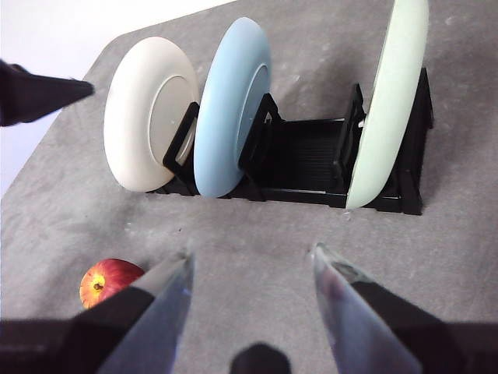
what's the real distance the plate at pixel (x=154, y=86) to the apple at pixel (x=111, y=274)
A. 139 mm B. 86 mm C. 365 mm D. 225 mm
D.
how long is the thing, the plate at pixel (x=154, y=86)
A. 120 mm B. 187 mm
B.
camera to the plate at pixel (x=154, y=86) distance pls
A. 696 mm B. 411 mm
B.
